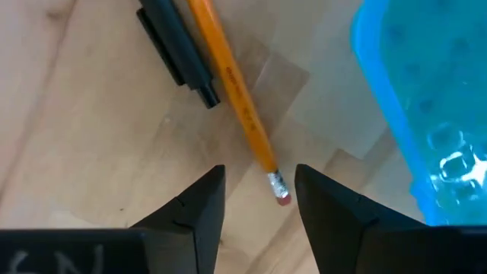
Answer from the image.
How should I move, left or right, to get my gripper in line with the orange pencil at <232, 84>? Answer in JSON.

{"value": "left"}

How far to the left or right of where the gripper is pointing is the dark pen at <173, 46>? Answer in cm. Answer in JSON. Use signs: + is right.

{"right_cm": -3.6}

